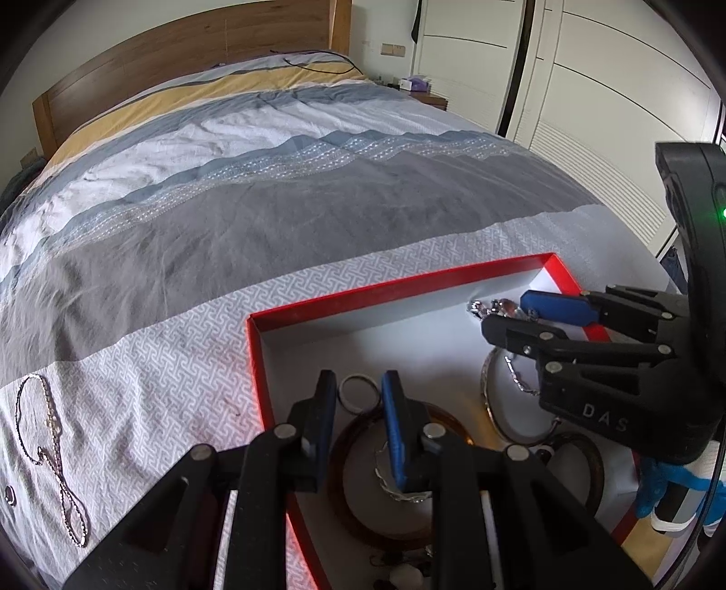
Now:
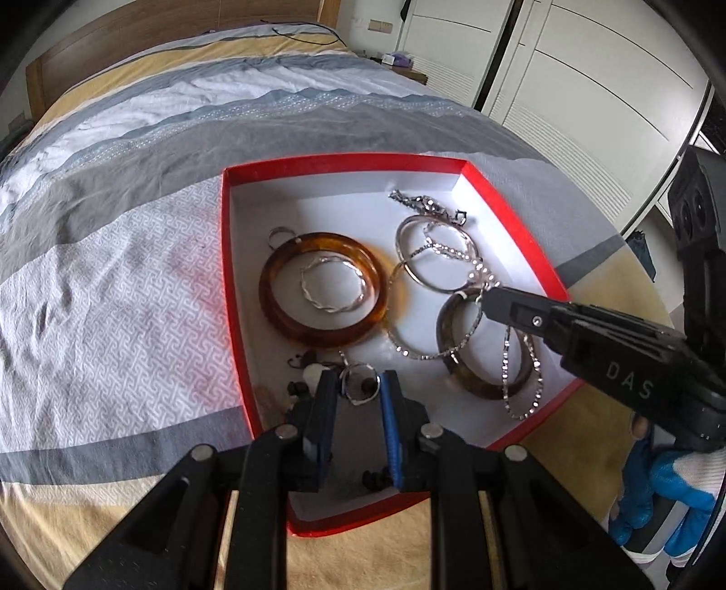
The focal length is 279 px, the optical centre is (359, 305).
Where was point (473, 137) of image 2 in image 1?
[528, 186]
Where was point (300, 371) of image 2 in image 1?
[385, 570]
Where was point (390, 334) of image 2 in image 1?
hidden
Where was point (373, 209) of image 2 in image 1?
[451, 339]
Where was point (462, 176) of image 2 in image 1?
[544, 270]
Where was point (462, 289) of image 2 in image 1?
[550, 436]
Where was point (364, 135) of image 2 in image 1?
[417, 205]
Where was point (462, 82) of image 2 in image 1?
[484, 103]
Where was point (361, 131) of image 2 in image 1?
[413, 198]
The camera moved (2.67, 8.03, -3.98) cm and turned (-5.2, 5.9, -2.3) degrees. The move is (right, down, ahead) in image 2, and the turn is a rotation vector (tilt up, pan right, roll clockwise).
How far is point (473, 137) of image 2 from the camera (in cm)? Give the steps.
Match in image 1: (528, 186)
Lens distortion: too large to triangulate
Depth ≈ 34.6 cm
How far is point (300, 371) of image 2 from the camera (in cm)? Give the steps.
Match in image 1: (385, 570)
Lens distortion: too large to triangulate
Depth ≈ 13.4 cm
